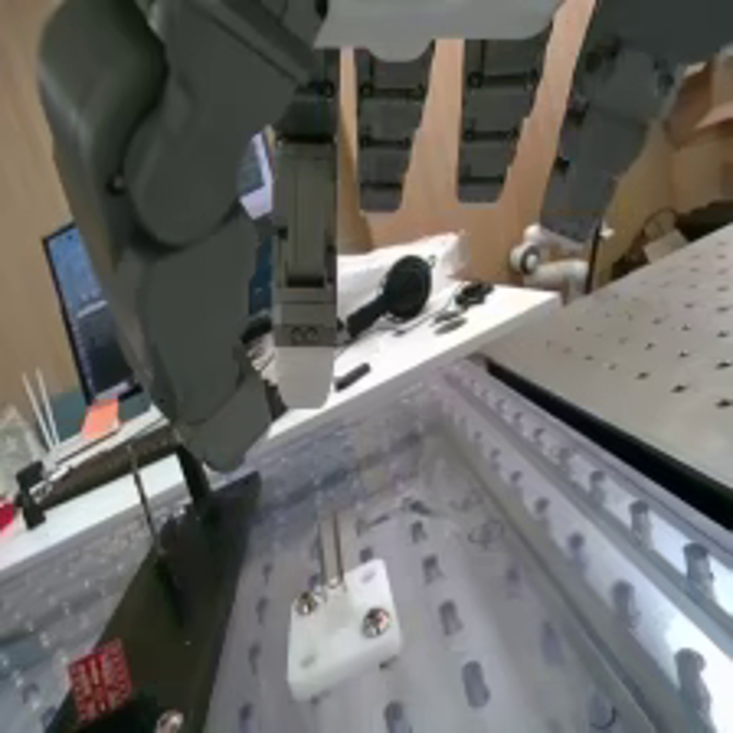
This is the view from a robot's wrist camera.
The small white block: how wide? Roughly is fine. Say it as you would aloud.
Four centimetres

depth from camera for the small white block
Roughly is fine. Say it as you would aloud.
Sixteen centimetres

